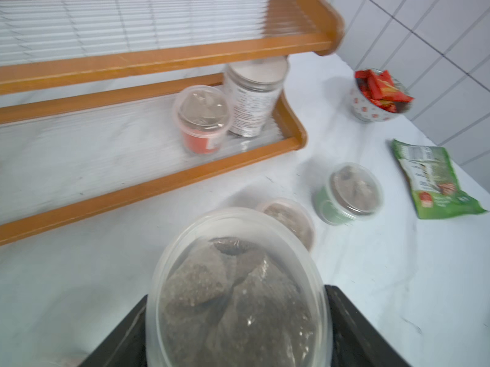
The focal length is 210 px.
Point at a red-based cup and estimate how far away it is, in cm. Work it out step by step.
Location: (202, 118)
Opposite edges: (179, 128), (230, 107)
Apparent span = √((230 − 179)² + (128 − 107)²) = 55 px
Actual span ≈ 7.1 cm
Depth = focal length × actual span / apparent span = 210 × 7.1 / 55 = 27.1 cm
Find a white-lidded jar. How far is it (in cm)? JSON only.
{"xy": [255, 95], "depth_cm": 25.9}
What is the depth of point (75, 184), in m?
0.27
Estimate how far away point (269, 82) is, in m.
0.25
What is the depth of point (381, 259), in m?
0.30
